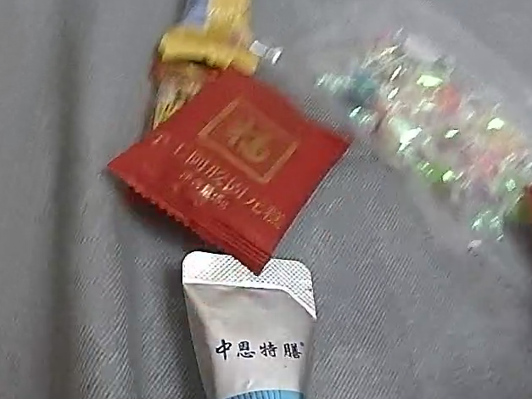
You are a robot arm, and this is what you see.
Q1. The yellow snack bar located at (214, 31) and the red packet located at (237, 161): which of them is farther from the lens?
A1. The yellow snack bar is further.

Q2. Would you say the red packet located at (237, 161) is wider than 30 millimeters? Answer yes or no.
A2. Yes.

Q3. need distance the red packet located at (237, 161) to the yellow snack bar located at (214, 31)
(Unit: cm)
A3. Estimated: 6.8 centimeters.

